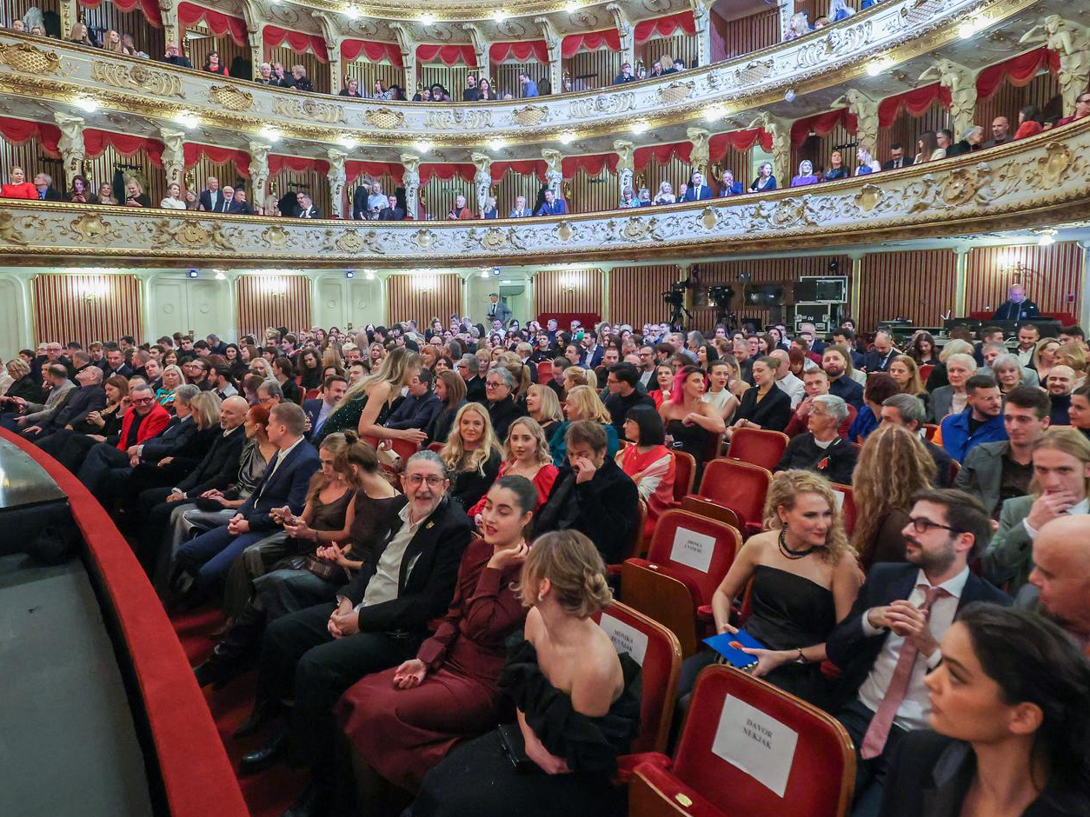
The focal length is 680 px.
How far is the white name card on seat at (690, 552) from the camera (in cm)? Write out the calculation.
Opposite edges: (672, 542), (713, 556)
True span ≈ 18.9 cm
Span in pixels = √((713 - 672)² + (556 - 542)²) = 43 px
Depth = focal length · true span / span in pixels = 680 · 18.9 / 43 = 298.9 cm
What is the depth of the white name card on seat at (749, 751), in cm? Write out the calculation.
Opposite edges: (727, 694), (783, 796)
True span ≈ 29.1 cm
Span in pixels = √((783 - 727)² + (796 - 694)²) = 116 px
Depth = focal length · true span / span in pixels = 680 · 29.1 / 116 = 170.6 cm
